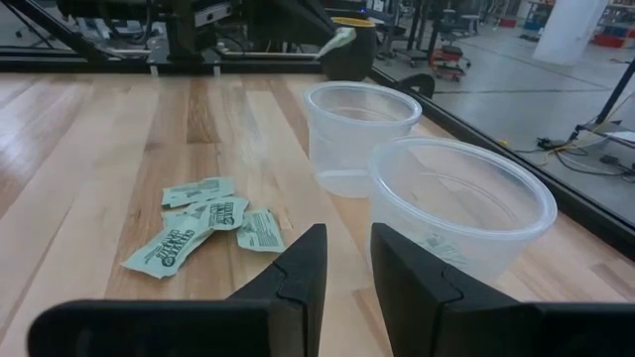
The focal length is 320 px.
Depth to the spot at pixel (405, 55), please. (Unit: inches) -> 149.5 in
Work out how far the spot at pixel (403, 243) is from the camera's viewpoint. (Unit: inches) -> 3.5 in
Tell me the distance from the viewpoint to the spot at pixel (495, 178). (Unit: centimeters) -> 22.5 cm
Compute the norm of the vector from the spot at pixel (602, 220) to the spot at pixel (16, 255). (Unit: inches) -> 19.0 in
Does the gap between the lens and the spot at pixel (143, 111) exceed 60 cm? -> Nope
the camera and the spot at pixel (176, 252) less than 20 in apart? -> Yep
